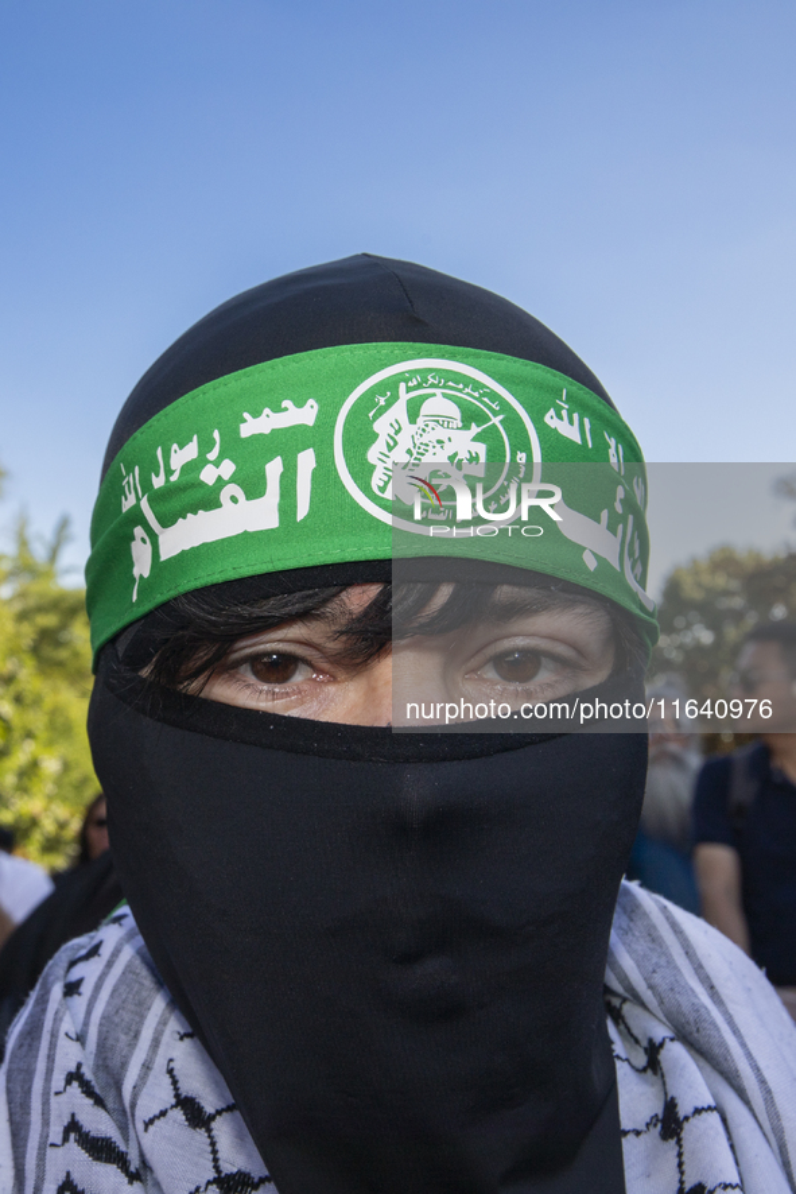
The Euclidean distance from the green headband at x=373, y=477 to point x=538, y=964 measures 14.7 centimetres.
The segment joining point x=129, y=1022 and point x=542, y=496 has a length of 21.6 centimetres.
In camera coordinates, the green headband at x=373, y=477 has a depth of 33.0 centimetres.
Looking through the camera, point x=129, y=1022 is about 36.7 centimetres away.
